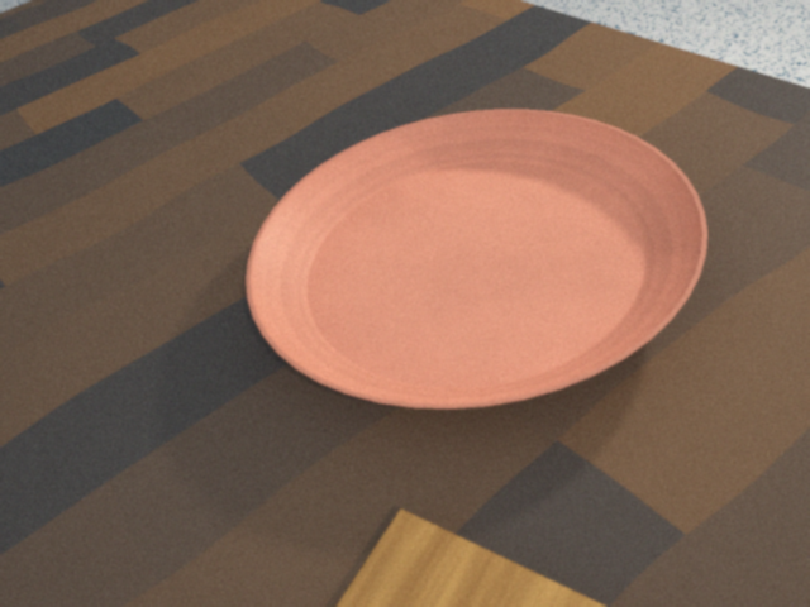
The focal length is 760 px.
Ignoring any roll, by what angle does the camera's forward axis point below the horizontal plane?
about 43 degrees
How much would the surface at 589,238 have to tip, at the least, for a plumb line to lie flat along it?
about 90 degrees
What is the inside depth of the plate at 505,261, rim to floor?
about 2cm
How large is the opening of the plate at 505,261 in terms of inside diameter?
about 21cm
